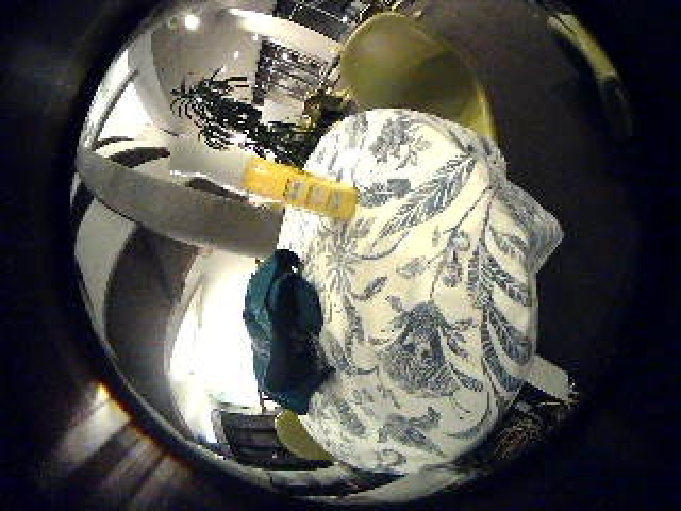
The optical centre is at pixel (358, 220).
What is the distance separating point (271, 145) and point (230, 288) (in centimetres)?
490.6

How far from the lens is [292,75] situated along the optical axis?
3248mm

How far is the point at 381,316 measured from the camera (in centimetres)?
13.7

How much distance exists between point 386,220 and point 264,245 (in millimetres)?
1774

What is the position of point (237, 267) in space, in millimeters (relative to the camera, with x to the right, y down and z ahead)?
(-4097, 1762, 4199)

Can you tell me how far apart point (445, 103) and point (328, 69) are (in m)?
3.870

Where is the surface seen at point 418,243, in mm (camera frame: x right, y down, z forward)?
(46, 26, 129)

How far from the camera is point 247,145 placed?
1522 millimetres

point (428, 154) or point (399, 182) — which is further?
point (399, 182)

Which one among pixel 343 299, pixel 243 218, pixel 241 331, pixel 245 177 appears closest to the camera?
pixel 245 177

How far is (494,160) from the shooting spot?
295mm

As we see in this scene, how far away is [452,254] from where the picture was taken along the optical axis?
103mm

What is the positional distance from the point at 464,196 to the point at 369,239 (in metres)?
0.110

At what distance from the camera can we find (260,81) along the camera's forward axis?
315.8 centimetres

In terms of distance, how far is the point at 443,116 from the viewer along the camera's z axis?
1.555 ft

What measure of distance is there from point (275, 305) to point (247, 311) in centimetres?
14.0

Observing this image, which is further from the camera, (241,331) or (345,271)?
(241,331)

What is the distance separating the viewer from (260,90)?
3.456 m

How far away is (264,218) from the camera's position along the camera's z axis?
5.238 feet

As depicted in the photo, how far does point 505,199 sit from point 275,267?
0.336m

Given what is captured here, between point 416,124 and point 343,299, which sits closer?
point 416,124

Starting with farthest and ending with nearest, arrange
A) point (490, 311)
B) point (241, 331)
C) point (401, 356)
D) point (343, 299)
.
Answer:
point (241, 331)
point (343, 299)
point (401, 356)
point (490, 311)

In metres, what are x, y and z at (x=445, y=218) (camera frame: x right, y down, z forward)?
(0.063, 0.004, 0.114)
